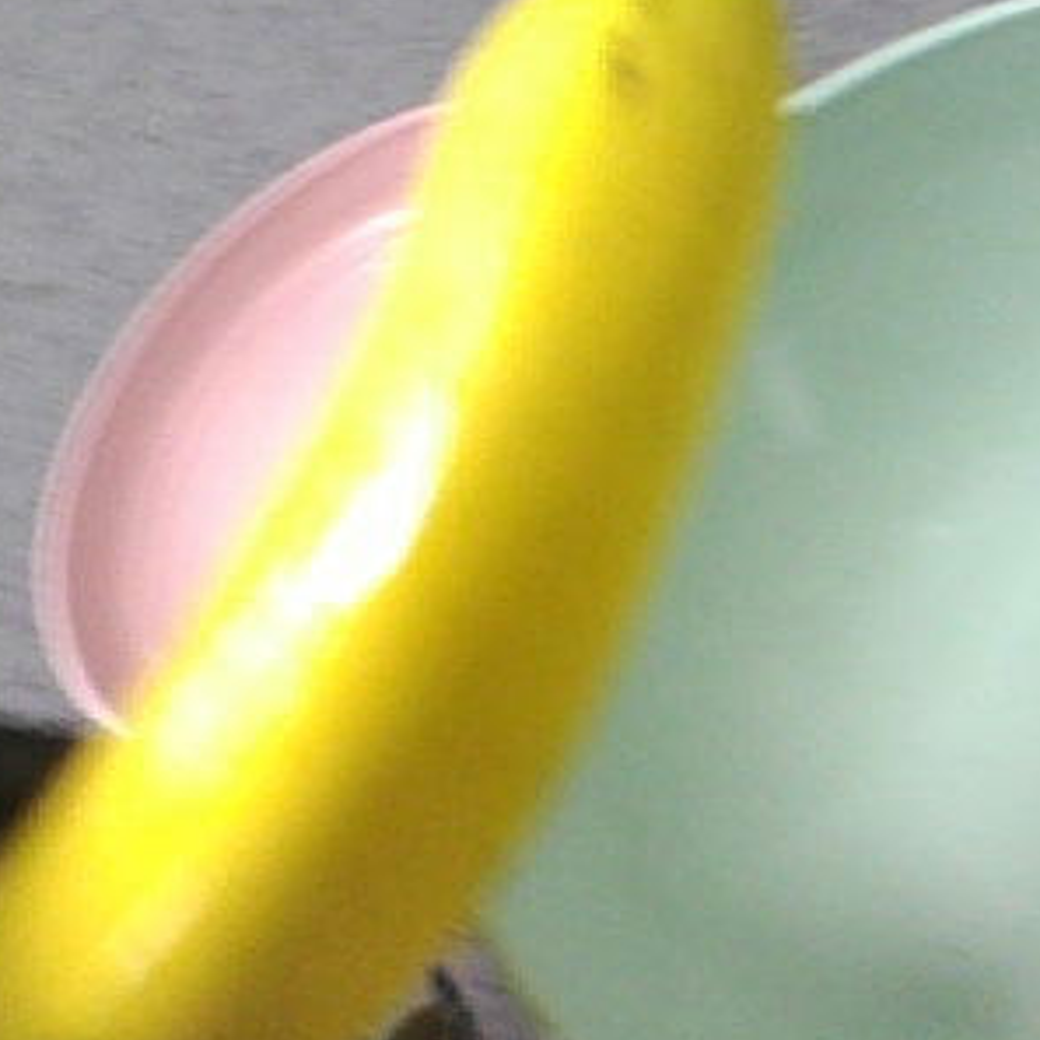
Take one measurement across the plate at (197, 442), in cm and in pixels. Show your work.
True span: about 15.7 cm
Edges: (42, 647), (365, 130)
Span in the image = sqrt((365 - 42)^2 + (647 - 130)^2) = 610 px
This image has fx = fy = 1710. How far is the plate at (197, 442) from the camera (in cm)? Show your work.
Depth = focal length * true span / span in the image = 1710 * 15.7 / 610 = 44.0 cm
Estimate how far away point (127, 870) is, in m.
0.171
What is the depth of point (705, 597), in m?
0.305
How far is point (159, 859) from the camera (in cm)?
17.0
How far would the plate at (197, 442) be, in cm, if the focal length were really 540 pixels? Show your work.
Depth = focal length * true span / span in the image = 540 * 15.7 / 610 = 13.9 cm
